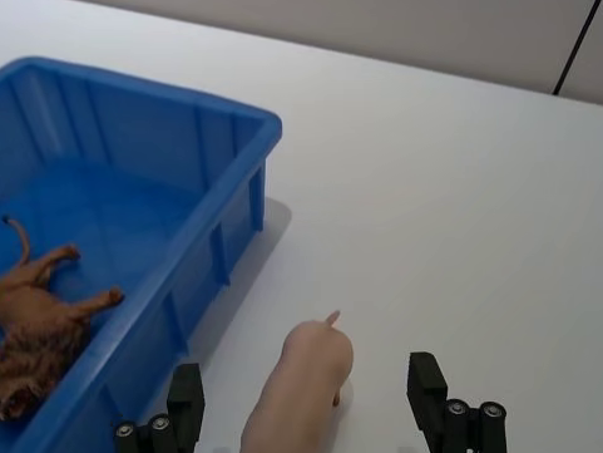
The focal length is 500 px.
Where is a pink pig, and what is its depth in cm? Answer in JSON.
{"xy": [286, 428], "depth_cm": 17.6}
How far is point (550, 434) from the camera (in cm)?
22.6
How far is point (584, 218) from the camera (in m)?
0.326
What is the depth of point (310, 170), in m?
0.352
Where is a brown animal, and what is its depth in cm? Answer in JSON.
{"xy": [47, 330], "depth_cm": 21.5}
